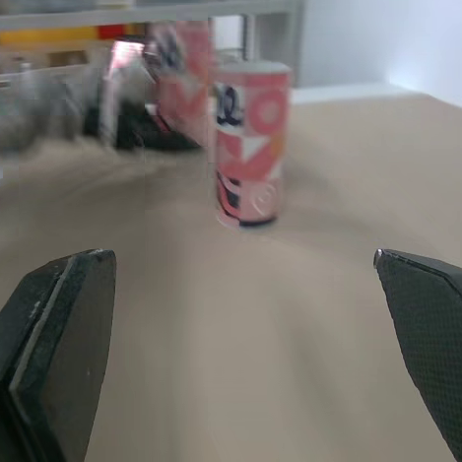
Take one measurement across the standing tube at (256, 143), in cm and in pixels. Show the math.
True size ~ 6.3 cm
Edges: (215, 142), (284, 144)
Apparent size = sqrt((284 - 215)**2 + (144 - 142)**2) = 69 px
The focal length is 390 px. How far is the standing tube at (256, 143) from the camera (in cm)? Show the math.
Distance = focal length * true size / apparent size = 390 * 6.3 / 69 = 35.6 cm
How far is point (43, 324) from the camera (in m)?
0.06
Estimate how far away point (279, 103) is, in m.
0.34
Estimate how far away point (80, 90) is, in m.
0.42
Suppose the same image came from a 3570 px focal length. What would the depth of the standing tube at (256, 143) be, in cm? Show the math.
Distance = focal length * true size / apparent size = 3570 * 6.3 / 69 = 326.0 cm
